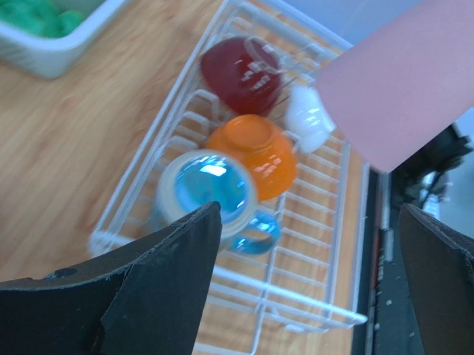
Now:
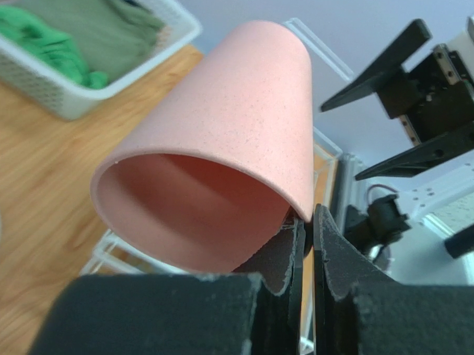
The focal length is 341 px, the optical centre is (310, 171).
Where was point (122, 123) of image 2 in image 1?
[116, 71]
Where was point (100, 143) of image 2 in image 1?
[94, 100]
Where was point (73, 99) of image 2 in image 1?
[42, 53]
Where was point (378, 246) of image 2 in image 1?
[433, 173]
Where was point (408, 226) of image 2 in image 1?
[470, 149]
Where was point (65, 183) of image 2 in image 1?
[63, 155]
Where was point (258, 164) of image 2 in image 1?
moved
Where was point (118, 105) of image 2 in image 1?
[108, 49]
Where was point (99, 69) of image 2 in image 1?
[70, 7]
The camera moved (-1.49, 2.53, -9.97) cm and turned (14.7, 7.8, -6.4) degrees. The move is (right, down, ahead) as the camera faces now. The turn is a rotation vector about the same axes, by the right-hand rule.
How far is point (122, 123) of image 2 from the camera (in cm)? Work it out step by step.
In image 1: (116, 71)
Lens distortion: small
With the camera's turn undone = (116, 71) rotated by (-14.7, -7.8, 6.4) degrees = (70, 132)
Shift in x = 70 - 122 = -52 px
Pixels from centre = 70 - 310 = -240 px
Depth = (focal length * move right - pixels from centre * move ahead) / shift = (341 * (-1.49) - (-240) * (-9.97)) / (-52) = (-508.09 - 2392.8) / (-52) = -2900.89 / (-52) = 55.8 cm
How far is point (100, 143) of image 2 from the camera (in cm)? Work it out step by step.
In image 1: (94, 100)
Lens distortion: small
With the camera's turn undone = (94, 100) rotated by (-14.7, -7.8, 6.4) degrees = (36, 158)
Shift in x = 36 - 100 = -64 px
Pixels from centre = 36 - 310 = -274 px
Depth = (focal length * move right - pixels from centre * move ahead) / shift = (341 * (-1.49) - (-274) * (-9.97)) / (-64) = (-508.09 - 2731.78) / (-64) = -3239.87 / (-64) = 50.6 cm
